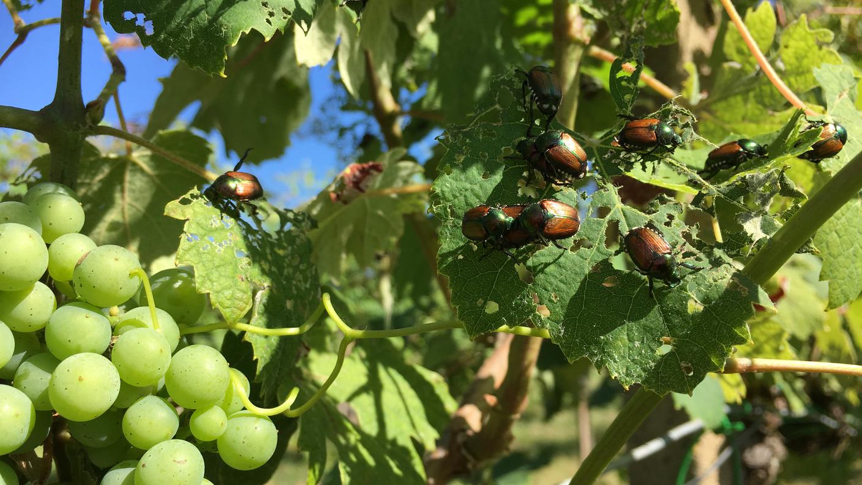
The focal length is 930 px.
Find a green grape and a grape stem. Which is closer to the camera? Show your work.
Green grape: pixel (84, 387), depth ≈ 14.5 cm
Grape stem: pixel (341, 350), depth ≈ 17.2 cm
Compare the depths: 14.5 < 17.2
Answer: green grape
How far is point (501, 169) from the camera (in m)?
0.17
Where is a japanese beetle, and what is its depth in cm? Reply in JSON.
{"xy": [732, 156], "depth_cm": 18.4}
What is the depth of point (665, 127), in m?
0.17
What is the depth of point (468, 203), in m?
0.17
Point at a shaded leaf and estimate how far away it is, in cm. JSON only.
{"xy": [251, 274], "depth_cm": 17.8}
